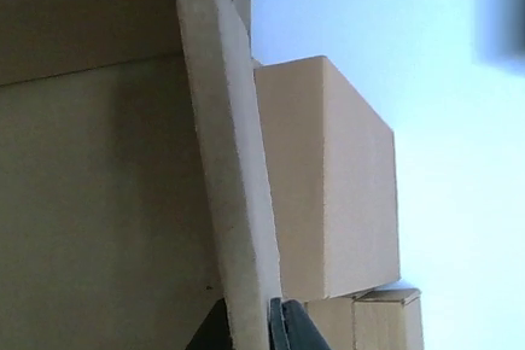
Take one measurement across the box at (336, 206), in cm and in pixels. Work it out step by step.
True size ≈ 18.7 cm
Edge pixels: (317, 57), (348, 294)
Size in pixels = √((348 - 317)² + (294 - 57)²) = 239 px
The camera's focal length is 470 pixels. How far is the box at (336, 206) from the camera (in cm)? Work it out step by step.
Depth = focal length × true size / size in pixels = 470 × 18.7 / 239 = 36.8 cm
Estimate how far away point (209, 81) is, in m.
0.071
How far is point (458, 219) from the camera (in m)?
0.538
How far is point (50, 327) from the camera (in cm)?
14.2
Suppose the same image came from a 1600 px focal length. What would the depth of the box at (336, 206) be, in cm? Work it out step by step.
Depth = focal length × true size / size in pixels = 1600 × 18.7 / 239 = 125.2 cm
